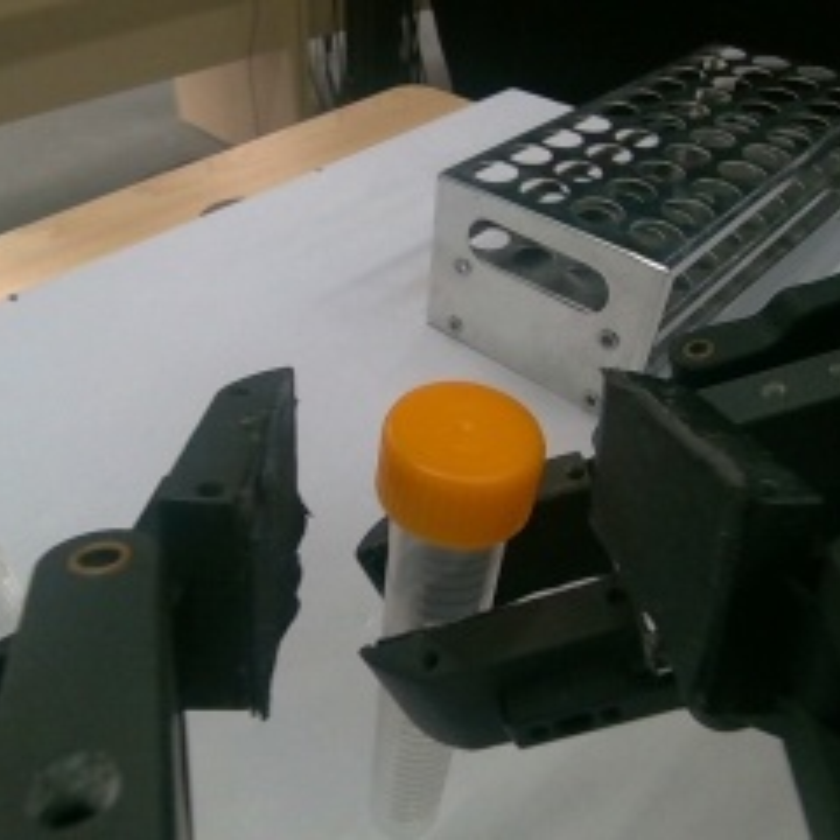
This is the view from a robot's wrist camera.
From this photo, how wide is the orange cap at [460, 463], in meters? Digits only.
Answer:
0.019
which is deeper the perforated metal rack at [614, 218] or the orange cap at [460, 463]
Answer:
perforated metal rack
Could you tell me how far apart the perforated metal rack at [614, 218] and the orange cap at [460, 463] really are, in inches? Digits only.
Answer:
8.7
